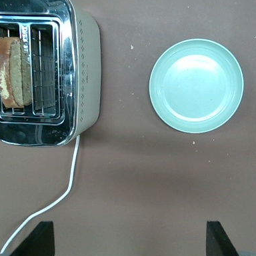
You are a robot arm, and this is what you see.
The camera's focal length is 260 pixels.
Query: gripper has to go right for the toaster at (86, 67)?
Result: nope
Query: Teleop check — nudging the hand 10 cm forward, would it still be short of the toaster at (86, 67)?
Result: yep
